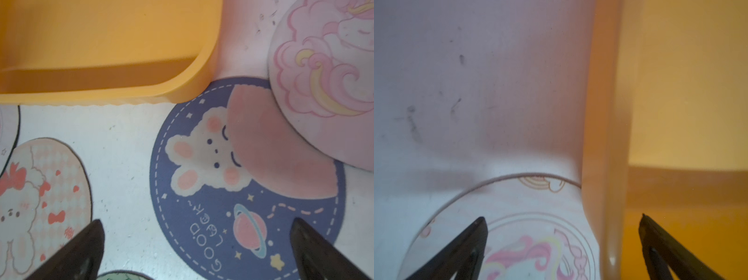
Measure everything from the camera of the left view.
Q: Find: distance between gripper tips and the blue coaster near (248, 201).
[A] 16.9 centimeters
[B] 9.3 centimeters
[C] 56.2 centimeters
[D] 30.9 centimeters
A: B
